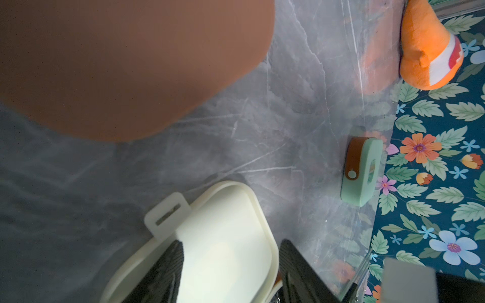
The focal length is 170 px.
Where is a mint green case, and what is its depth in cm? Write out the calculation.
Pixel: (357, 190)
Edges: (354, 204), (368, 138)
Apparent size = sqrt((368 - 354)^2 + (204 - 138)^2) = 67 px
Actual size: about 10.2 cm
Depth = focal length * actual size / apparent size = 170 * 10.2 / 67 = 25.9 cm
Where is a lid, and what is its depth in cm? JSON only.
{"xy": [229, 269], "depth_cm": 13.1}
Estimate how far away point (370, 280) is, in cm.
63.9
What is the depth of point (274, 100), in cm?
13.7
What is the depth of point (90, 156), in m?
0.068
